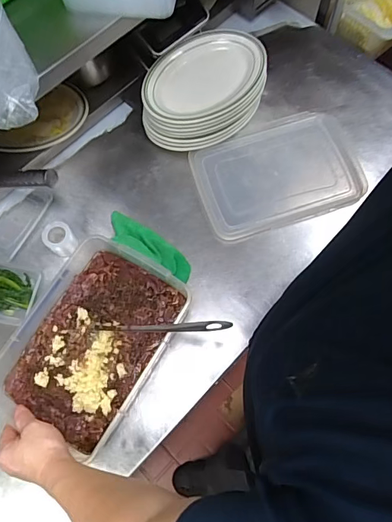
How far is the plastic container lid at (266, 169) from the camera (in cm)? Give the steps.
Opposite edges: (201, 201), (352, 150)
True span ≈ 31.8 cm
Apparent span = sqrt((352 - 201)^2 + (201 - 150)^2) = 159 px
Focal length ≈ 410 px
Distance = focal length * true span / apparent span = 410 * 31.8 / 159 = 82.0 cm
